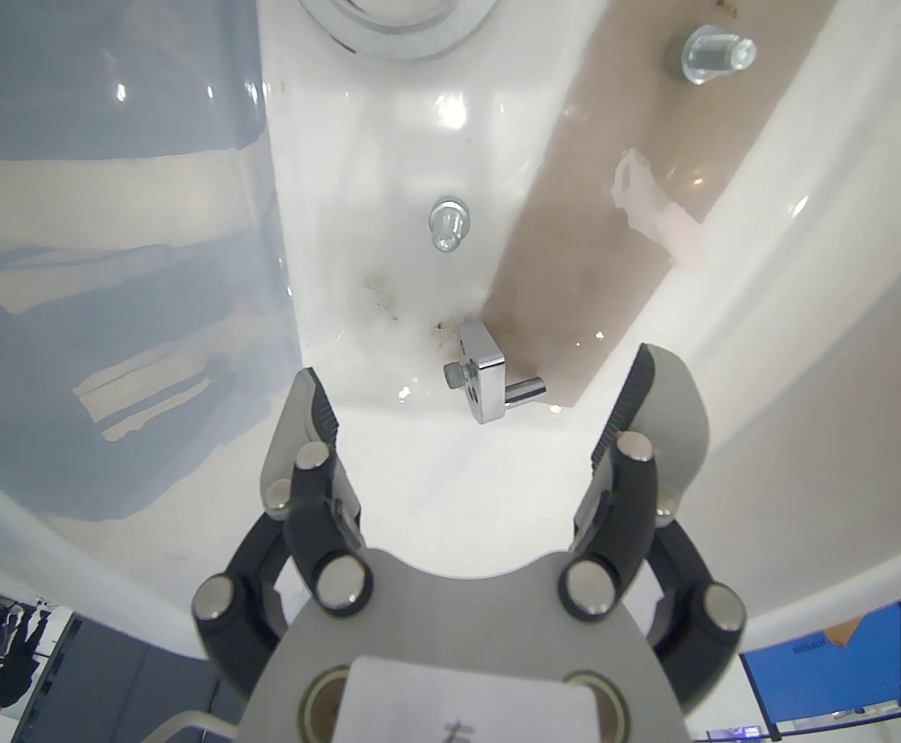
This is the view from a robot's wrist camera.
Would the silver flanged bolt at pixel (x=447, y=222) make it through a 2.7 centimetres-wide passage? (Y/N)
Y
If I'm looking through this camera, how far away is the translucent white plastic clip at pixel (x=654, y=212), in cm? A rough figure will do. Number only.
11
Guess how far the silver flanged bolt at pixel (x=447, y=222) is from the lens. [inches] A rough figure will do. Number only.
4
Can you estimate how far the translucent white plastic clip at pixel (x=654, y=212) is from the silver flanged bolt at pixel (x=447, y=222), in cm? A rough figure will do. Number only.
7
